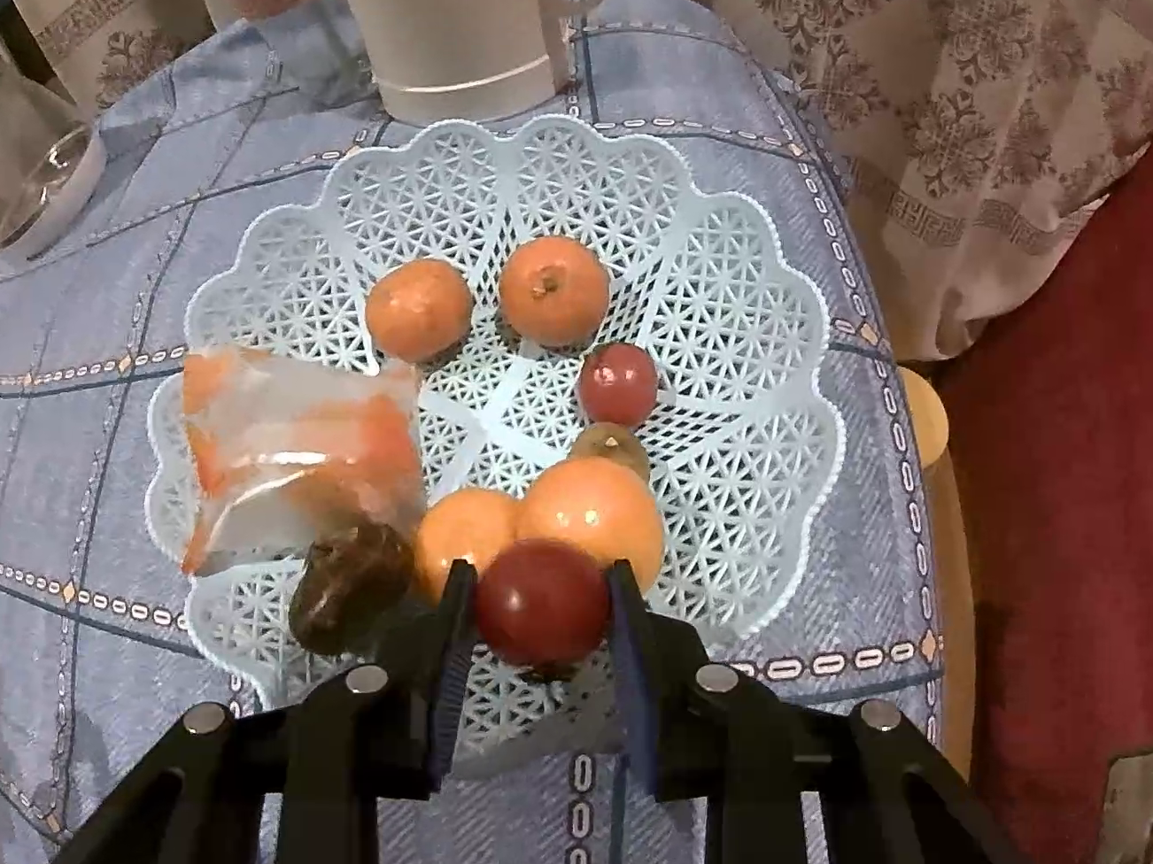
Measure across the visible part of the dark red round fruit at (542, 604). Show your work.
True span ~ 2.7 cm
Endpoints: (532, 669), (552, 541)
Span in pixels = sqrt((552 - 532)**2 + (669 - 541)**2) = 130 px
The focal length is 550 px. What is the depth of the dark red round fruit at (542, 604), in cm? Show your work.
Depth = focal length * true span / span in pixels = 550 * 2.7 / 130 = 11.4 cm
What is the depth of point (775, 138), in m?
0.253
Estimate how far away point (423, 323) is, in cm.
18.4
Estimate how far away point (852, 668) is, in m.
0.147
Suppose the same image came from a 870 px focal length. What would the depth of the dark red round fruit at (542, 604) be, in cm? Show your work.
Depth = focal length * true span / span in pixels = 870 * 2.7 / 130 = 18.1 cm
